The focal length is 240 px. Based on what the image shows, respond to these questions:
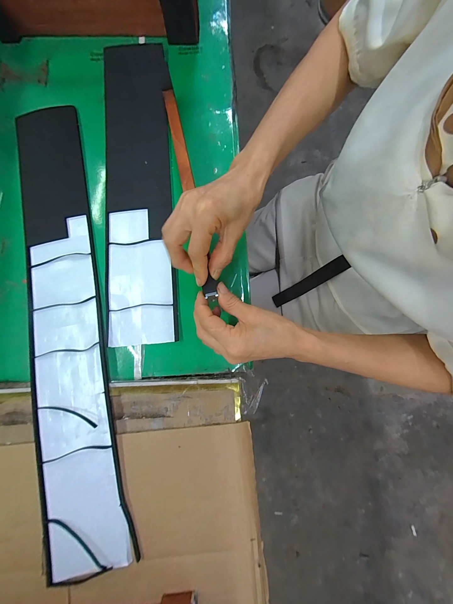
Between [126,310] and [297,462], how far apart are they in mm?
928

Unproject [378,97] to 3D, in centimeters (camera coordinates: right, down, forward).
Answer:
(12.3, -16.5, 19.3)

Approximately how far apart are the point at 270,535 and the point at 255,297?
0.919 meters

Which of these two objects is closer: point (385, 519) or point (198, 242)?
point (198, 242)

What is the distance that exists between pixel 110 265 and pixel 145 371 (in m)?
0.159

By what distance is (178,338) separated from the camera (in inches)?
12.66

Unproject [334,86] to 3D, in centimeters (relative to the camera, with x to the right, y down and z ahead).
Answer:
(11.0, -21.9, 24.2)

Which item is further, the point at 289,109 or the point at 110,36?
the point at 110,36

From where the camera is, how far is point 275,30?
4.092 ft

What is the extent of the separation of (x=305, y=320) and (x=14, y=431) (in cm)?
46.3

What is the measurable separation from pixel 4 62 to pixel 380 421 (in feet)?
4.662

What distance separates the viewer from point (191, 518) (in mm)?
284

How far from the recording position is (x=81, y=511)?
0.286 metres

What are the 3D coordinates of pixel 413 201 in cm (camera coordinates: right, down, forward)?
(13.8, -7.4, 17.5)

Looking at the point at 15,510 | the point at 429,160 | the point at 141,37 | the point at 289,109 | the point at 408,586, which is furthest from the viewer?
the point at 408,586

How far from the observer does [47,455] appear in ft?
0.963

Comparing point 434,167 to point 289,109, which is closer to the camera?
point 434,167

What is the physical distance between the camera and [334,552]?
0.869 metres

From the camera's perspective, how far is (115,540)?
279 mm

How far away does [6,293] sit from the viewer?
34.5 cm

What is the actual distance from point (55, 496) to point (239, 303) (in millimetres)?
325

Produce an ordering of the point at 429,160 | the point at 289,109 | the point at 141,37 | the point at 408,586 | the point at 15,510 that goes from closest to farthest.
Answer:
the point at 429,160, the point at 289,109, the point at 15,510, the point at 141,37, the point at 408,586

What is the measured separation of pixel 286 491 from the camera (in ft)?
2.904
